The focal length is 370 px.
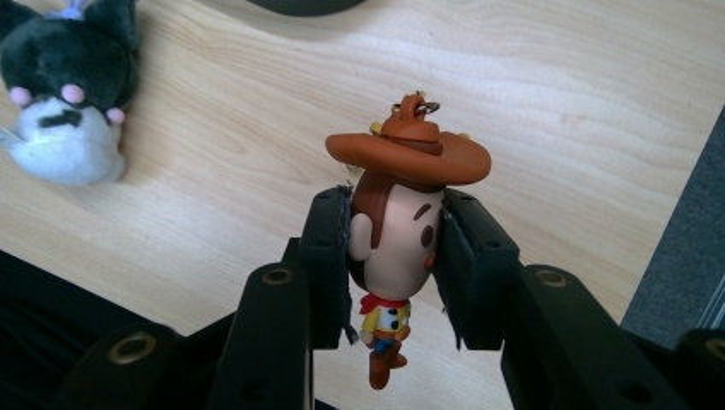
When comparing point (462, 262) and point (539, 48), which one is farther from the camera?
point (539, 48)

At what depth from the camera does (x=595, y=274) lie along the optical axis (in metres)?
0.244

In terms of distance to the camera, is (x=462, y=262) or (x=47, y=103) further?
(x=47, y=103)

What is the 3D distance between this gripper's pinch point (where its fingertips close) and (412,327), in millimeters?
159

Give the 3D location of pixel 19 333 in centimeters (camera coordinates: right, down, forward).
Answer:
(-24.8, 9.4, 26.9)

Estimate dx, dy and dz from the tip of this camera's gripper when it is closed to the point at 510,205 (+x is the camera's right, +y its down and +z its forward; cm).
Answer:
(9.0, -0.6, 13.4)

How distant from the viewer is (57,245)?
10.28 inches

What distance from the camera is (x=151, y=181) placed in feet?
0.845

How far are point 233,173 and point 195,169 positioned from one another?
0.027 m

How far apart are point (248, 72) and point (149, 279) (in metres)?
0.159

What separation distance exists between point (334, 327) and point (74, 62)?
236 millimetres

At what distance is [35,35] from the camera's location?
0.212 m

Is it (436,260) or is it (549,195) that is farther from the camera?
(549,195)

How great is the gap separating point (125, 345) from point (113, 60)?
23.4 centimetres

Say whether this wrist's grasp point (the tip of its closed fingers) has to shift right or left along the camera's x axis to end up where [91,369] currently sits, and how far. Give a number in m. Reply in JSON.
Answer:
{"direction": "left", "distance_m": 0.048}

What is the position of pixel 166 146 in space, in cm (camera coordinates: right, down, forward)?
(-13.5, -4.1, 25.7)

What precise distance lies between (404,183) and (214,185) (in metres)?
0.200

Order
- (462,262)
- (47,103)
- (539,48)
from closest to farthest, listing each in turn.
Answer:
(462,262) → (47,103) → (539,48)

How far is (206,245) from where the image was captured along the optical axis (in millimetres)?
256

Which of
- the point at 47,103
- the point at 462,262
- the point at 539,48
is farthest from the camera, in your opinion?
the point at 539,48

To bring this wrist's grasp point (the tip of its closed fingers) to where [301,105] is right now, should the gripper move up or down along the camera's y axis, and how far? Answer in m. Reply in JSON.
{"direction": "up", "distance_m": 0.074}

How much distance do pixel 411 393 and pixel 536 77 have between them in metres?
0.227

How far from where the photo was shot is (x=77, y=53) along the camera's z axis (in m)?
0.215

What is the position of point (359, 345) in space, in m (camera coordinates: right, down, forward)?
(-0.001, 0.096, 0.251)

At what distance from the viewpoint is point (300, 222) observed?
252 mm

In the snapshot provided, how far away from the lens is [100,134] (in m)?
0.226

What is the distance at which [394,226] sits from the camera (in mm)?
89
